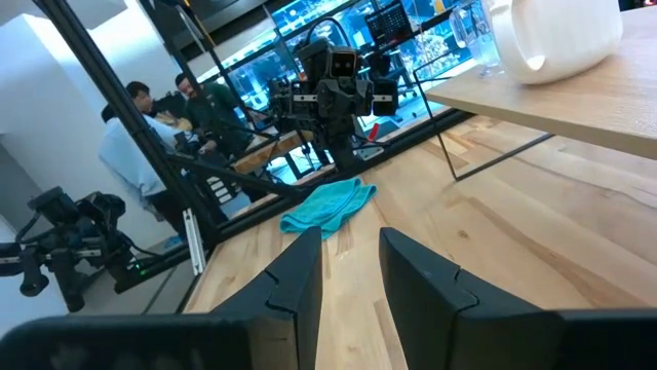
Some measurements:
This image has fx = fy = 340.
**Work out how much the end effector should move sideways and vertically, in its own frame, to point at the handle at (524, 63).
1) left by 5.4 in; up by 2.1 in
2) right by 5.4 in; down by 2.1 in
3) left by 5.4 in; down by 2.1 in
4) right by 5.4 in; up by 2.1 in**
4

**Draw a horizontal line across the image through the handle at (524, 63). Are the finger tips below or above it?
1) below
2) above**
1

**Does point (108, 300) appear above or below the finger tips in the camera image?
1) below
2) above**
1

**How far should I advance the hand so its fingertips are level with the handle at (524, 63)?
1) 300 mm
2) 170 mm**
2

